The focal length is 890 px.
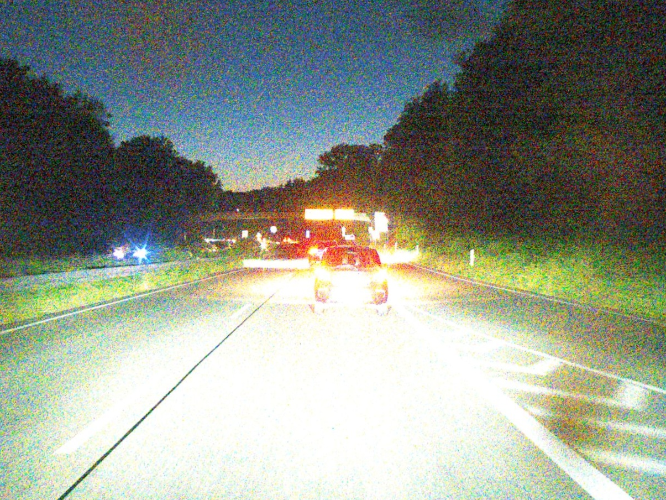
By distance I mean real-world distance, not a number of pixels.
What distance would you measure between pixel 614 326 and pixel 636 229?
40.1 ft

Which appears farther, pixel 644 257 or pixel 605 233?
pixel 605 233

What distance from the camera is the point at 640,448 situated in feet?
22.7

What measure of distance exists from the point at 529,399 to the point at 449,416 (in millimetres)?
1318

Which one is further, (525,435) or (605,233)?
(605,233)

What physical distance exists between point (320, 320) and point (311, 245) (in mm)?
30259

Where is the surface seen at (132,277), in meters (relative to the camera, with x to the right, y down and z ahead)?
(-6.39, 0.83, 28.58)

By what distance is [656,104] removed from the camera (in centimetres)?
2439

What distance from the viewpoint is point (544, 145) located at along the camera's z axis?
30.9 meters

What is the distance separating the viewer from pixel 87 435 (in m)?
7.03

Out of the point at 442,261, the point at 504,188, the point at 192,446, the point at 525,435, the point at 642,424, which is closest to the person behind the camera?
the point at 192,446

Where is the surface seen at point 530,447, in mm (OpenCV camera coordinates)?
(1520, 1447, 6891)

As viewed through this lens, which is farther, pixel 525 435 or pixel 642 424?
pixel 642 424

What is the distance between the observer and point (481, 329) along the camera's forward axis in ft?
55.3

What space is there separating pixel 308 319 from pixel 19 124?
190 ft

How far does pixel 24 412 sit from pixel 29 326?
8786 mm

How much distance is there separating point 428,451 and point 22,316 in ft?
41.7

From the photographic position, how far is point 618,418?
8164 mm

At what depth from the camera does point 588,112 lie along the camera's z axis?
28.3 m

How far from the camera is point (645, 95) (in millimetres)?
23535

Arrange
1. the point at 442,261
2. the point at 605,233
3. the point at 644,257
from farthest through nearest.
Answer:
1. the point at 442,261
2. the point at 605,233
3. the point at 644,257

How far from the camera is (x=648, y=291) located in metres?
22.1

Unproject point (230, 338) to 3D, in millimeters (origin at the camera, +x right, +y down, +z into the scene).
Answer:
(-1636, 1354, 14334)
